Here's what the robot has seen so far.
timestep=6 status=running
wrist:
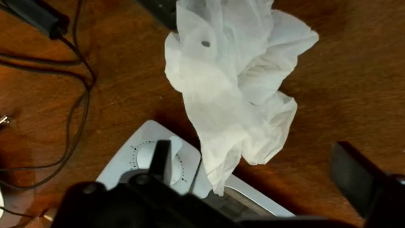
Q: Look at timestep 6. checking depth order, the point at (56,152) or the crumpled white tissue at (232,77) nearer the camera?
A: The crumpled white tissue at (232,77).
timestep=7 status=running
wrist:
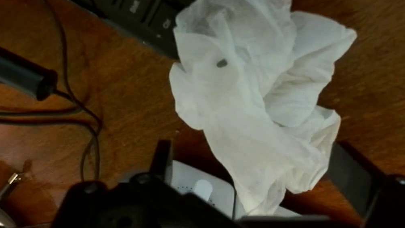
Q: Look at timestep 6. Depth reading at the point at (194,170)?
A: 25.9 cm.
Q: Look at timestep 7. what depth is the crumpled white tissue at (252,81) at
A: 17.1 cm.
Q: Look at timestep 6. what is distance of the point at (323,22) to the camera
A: 21.8 cm.
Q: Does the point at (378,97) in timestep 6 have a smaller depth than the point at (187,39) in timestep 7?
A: Nope.
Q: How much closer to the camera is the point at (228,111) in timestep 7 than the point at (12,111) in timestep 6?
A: 15.9 cm.
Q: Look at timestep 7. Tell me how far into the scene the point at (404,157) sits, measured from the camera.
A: 22.3 cm.
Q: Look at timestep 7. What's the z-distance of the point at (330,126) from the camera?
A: 20.5 cm.
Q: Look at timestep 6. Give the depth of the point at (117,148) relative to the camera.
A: 33.0 cm.
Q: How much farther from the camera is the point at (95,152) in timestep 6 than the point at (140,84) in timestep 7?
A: 11.5 cm.
